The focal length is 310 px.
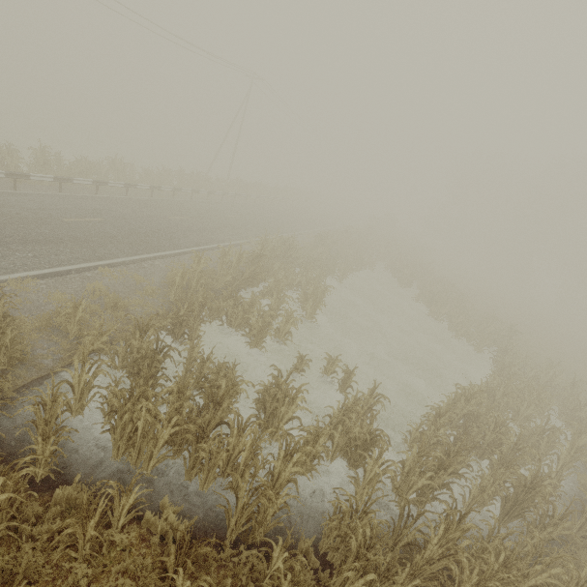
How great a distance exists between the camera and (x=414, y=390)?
13271mm

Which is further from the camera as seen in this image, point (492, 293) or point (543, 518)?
point (492, 293)

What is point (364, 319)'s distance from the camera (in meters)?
18.3

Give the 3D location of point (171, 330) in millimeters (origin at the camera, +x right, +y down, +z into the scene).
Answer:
(-3829, 1153, 9686)

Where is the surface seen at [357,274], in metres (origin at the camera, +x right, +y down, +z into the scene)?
(5.10, -1.55, 24.83)

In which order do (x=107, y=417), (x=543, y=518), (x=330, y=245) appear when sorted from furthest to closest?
(x=330, y=245) > (x=543, y=518) > (x=107, y=417)

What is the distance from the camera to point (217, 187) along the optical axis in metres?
34.6

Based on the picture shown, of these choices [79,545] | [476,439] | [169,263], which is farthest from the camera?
[169,263]

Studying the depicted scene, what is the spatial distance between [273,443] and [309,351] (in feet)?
18.3

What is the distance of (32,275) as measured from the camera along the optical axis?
944 centimetres

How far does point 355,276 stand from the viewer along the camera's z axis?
25.5m

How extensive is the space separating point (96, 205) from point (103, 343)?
36.9ft

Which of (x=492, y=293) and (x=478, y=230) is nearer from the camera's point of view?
(x=492, y=293)

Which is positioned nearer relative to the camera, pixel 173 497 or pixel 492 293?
pixel 173 497

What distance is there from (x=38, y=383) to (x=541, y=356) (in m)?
26.9

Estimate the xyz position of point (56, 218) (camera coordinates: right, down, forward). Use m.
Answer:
(-10.11, -3.22, 13.06)

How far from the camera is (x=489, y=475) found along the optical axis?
864 cm
